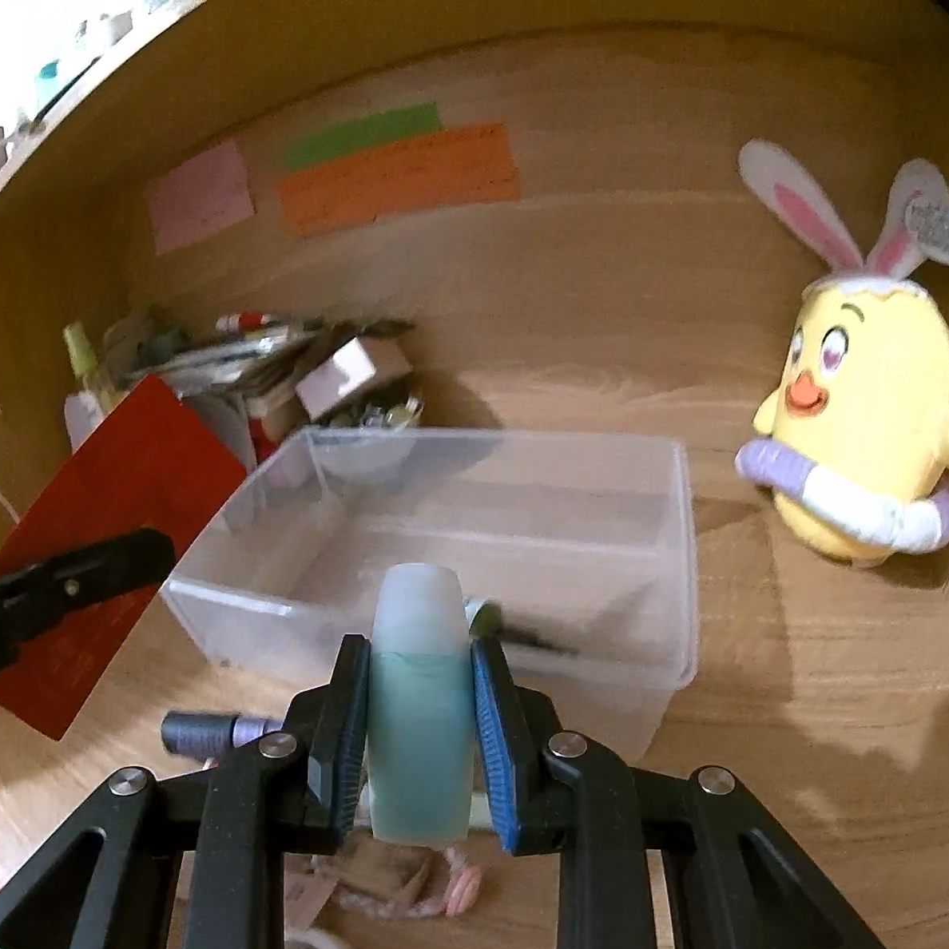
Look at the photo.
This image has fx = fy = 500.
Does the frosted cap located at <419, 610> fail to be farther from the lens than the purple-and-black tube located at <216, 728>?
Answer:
yes
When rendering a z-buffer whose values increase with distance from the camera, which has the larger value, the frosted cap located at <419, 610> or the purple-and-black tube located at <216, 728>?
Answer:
the purple-and-black tube
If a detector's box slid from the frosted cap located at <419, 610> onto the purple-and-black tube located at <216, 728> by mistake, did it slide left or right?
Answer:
left
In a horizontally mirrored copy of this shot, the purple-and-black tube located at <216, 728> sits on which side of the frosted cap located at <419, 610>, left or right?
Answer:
right
